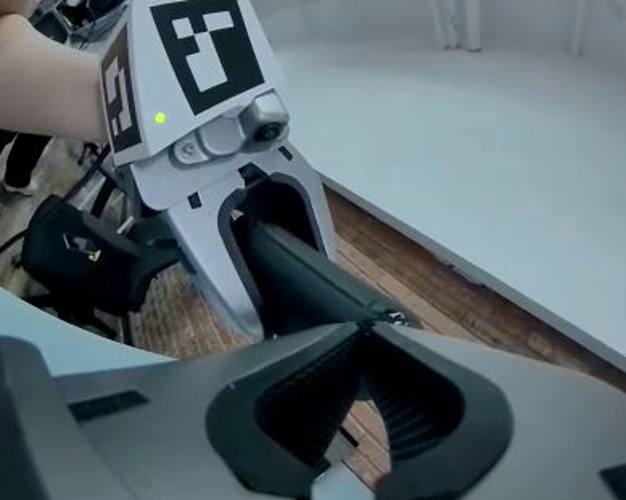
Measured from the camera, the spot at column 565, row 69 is seventy-one centimetres away.
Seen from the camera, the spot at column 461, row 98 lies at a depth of ninety-five centimetres.
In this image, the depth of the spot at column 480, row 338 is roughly sixty centimetres.
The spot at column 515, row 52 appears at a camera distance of ninety-six centimetres.
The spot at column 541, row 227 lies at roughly fifty-three centimetres from the camera.
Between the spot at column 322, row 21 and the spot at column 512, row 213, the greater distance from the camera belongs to the spot at column 322, row 21.
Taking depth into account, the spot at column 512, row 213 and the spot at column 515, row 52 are one hundred fifty-one centimetres apart.
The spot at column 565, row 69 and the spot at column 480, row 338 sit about one hundred sixty-eight centimetres from each other.
